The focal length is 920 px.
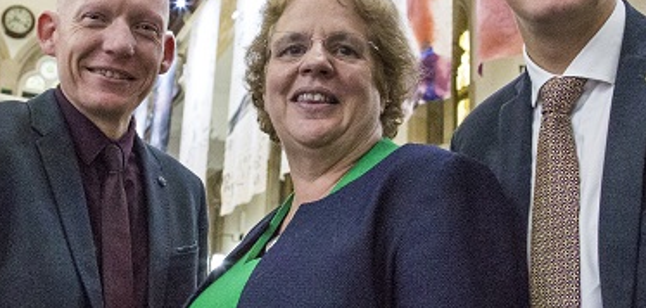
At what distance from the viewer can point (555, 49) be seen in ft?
5.80

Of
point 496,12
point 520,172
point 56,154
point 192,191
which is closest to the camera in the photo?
point 520,172

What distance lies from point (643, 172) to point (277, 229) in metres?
0.76

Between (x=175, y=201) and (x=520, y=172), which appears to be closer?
(x=520, y=172)

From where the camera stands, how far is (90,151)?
225 cm

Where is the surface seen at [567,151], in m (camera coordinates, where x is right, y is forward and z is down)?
(0.44, 1.69, -0.01)

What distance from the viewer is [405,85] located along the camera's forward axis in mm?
1988

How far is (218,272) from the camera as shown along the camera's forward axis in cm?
191

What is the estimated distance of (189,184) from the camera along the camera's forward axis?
8.65 ft

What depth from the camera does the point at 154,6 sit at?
2313 millimetres

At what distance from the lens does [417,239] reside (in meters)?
1.53

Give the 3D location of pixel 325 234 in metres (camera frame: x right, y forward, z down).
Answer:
(0.00, 1.66, 0.14)

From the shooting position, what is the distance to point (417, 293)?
1.49m

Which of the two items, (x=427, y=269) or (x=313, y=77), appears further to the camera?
(x=313, y=77)

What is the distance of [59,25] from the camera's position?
232 centimetres

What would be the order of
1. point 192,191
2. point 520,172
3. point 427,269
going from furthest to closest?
point 192,191, point 520,172, point 427,269

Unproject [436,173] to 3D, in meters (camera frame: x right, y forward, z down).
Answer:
(0.19, 1.59, 0.03)

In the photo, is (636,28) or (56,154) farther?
(56,154)

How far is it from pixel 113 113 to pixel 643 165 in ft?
4.28

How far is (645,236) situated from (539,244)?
0.21 meters

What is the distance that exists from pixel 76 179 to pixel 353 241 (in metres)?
0.86

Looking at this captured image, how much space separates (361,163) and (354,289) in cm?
35

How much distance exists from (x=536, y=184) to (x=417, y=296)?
37 centimetres
